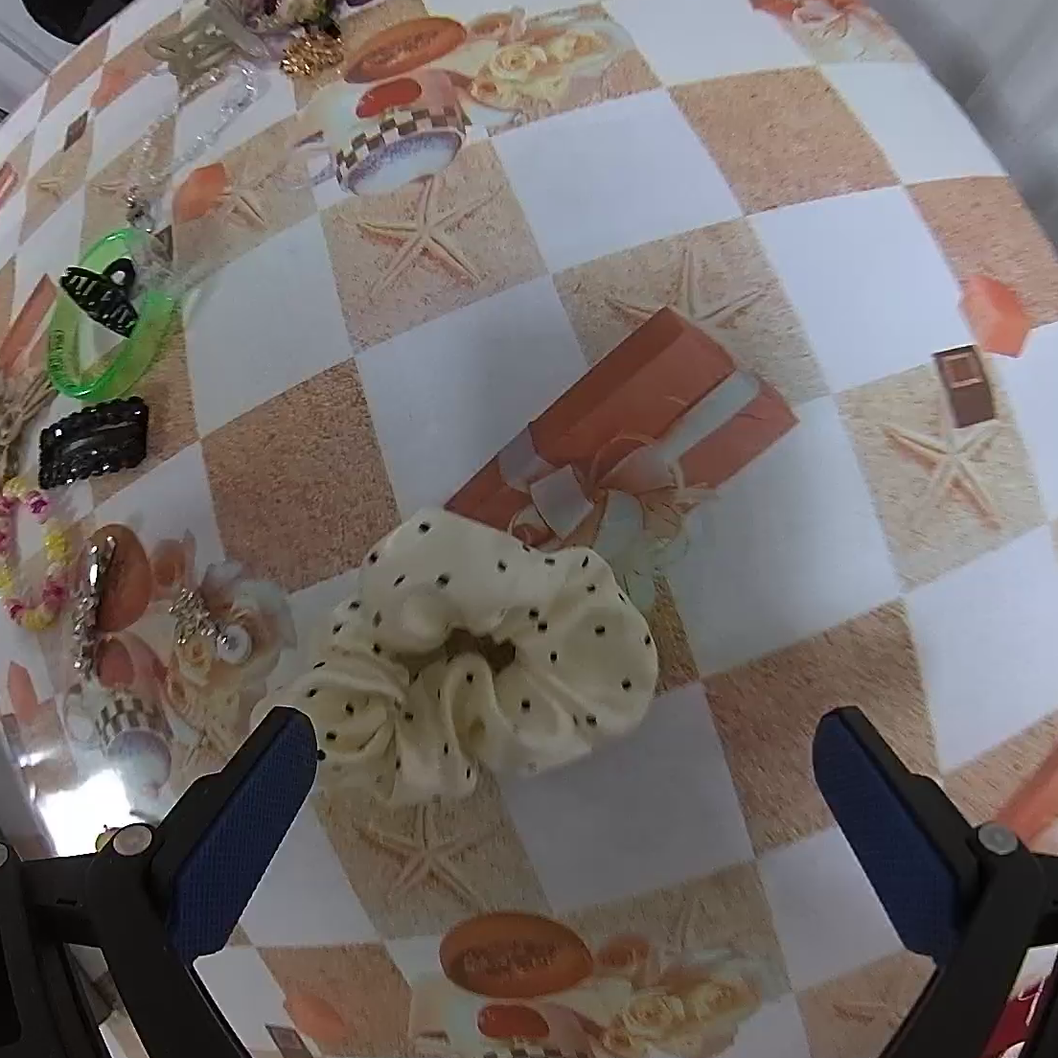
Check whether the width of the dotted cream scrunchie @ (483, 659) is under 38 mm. no
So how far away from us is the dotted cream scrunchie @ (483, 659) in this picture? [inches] 6 in
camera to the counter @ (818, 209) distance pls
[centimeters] 16 cm
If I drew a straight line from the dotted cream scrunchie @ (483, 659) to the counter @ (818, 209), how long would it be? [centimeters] 18 cm
